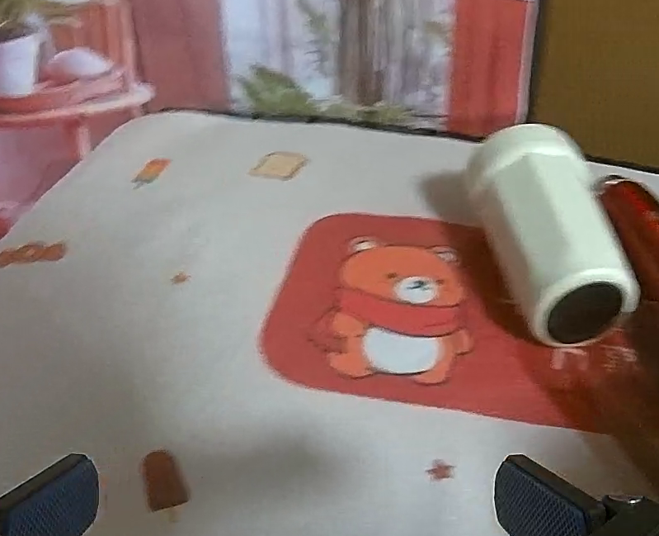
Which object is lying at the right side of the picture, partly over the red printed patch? A pale, whitish-green bottle or cup
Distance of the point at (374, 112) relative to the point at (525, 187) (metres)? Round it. 0.43
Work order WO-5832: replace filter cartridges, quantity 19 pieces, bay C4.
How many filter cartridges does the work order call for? 19 pieces
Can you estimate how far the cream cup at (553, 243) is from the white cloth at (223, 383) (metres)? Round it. 0.20
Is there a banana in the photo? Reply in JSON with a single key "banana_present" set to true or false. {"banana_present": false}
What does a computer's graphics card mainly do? It processes and renders images so they can be shown on a display.
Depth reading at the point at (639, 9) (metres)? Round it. 0.56
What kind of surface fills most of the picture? A white mat or cloth with cartoon prints
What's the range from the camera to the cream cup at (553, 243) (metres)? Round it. 0.33
